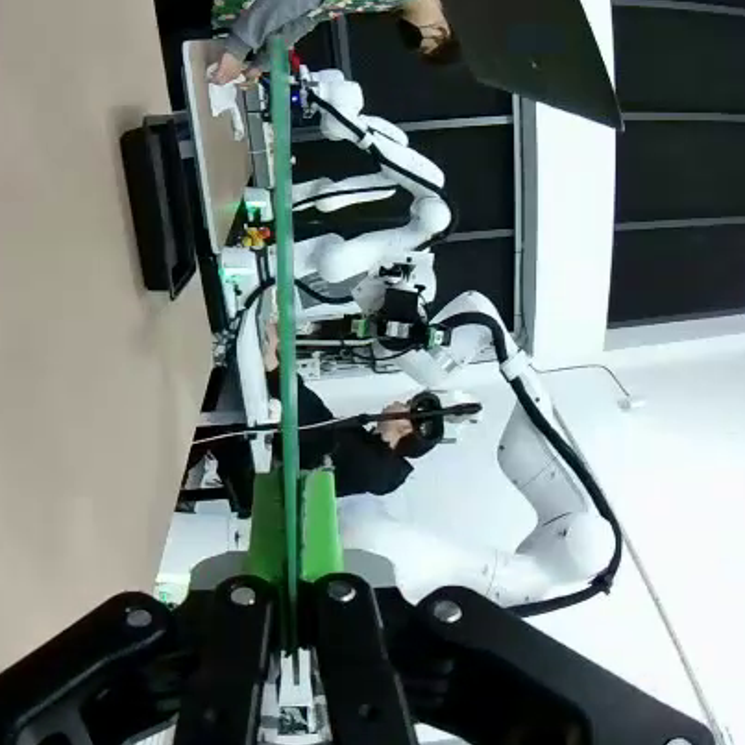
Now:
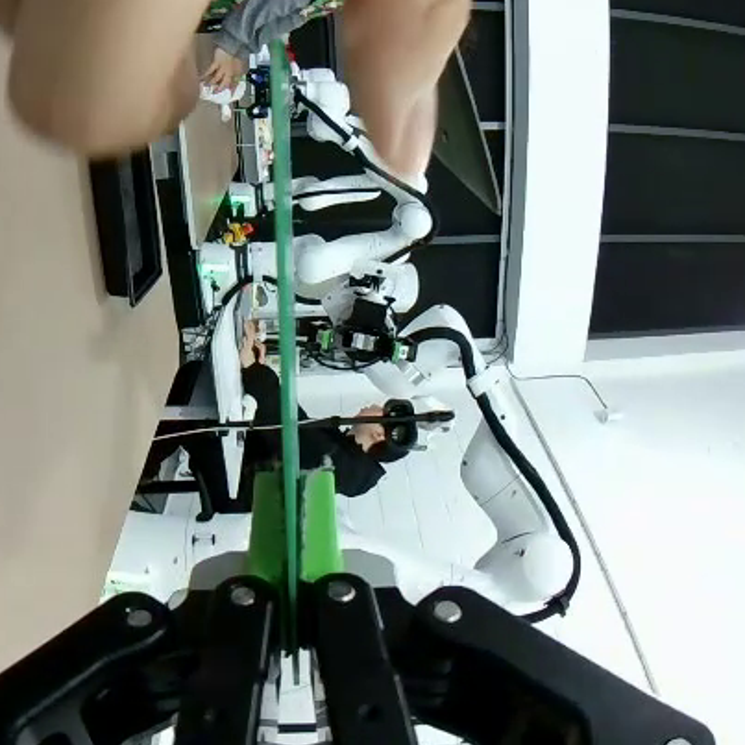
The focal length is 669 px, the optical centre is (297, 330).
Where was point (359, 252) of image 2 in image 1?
[379, 249]
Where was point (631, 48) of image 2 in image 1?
[635, 36]
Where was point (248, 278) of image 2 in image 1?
[270, 280]
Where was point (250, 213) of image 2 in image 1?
[266, 217]
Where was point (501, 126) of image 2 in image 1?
[509, 120]
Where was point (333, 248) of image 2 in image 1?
[353, 246]
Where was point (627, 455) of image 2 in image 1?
[652, 442]
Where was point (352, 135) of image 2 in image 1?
[366, 133]
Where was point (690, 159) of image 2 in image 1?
[699, 143]
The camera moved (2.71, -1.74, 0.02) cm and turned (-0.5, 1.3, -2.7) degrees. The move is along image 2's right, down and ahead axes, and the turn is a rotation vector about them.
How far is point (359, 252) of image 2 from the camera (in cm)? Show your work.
Match in image 1: (379, 249)
Lens distortion: small
Corrected for the turn = (379, 249) rotated by (0.5, -1.3, 2.7) degrees = (368, 247)
Shift in x = 368 - 359 = 9 px, too small to triangulate
Estimated depth ~ 189.9 cm
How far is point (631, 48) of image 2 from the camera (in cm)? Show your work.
Match in image 1: (635, 36)
Lens distortion: too large to triangulate
Estimated depth ~ 404.0 cm
